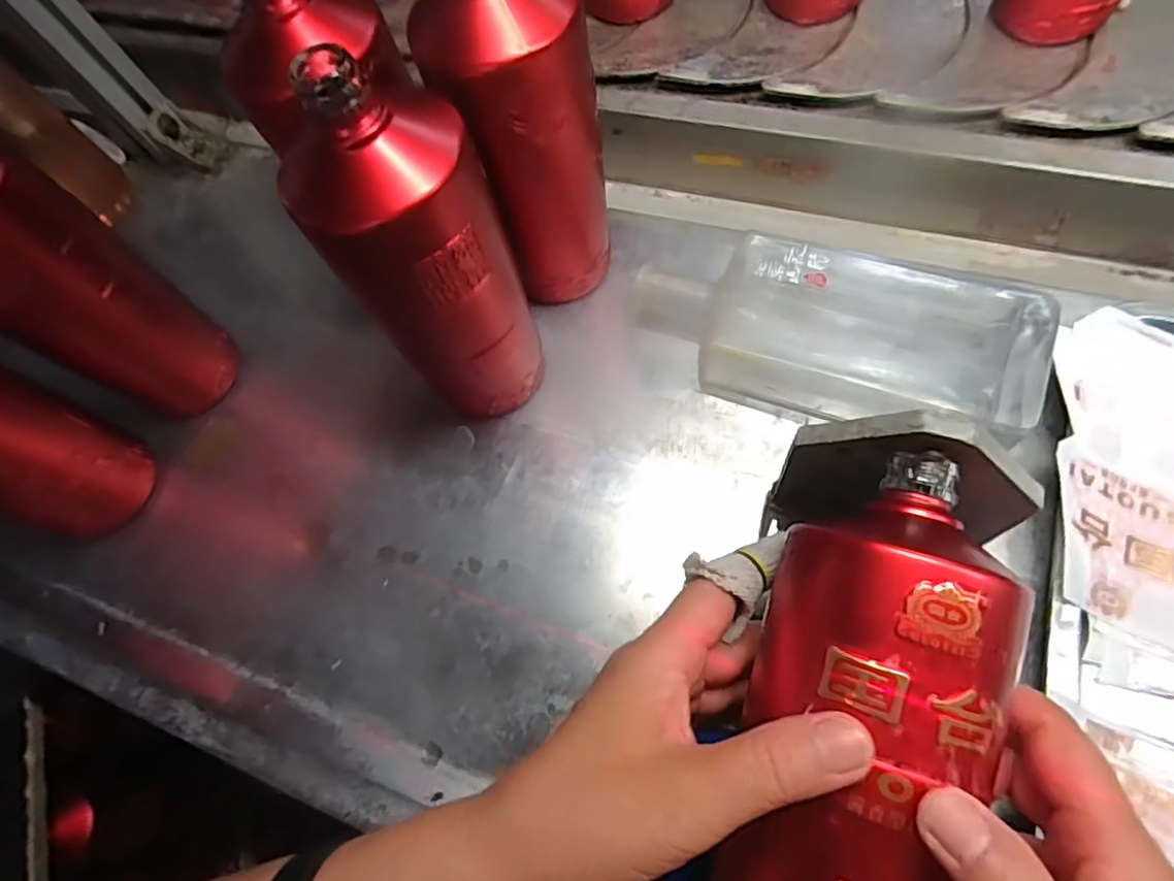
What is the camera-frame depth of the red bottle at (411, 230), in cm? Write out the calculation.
Edges: (290, 67), (542, 375)
Physical size parallel to the image plane ≈ 20.7 cm
Size in pixels = √((542 - 290)² + (375 - 67)²) = 398 px
Focal length ≈ 620 px
Depth = focal length · physical size / size in pixels = 620 · 20.7 / 398 = 32.2 cm
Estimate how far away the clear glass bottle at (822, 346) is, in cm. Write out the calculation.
Edges: (636, 298), (1050, 378)
Physical size parallel to the image plane ≈ 25.0 cm
Size in pixels = √((1050 - 636)² + (378 - 298)²) = 422 px
Depth = focal length · physical size / size in pixels = 620 · 25.0 / 422 = 36.7 cm
